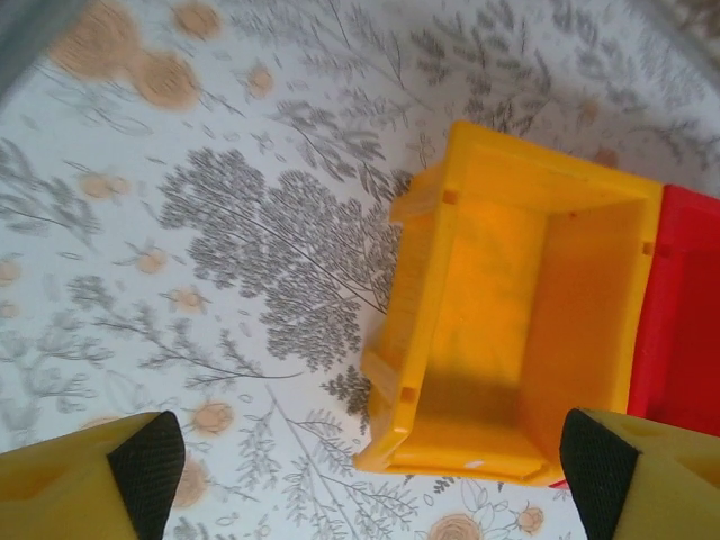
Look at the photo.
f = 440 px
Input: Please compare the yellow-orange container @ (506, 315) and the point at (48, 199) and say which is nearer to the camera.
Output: the point at (48, 199)
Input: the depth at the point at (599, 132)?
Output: 0.304 meters
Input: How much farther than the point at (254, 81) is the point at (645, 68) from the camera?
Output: 0.065 meters
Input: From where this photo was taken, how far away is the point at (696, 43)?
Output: 0.330 meters
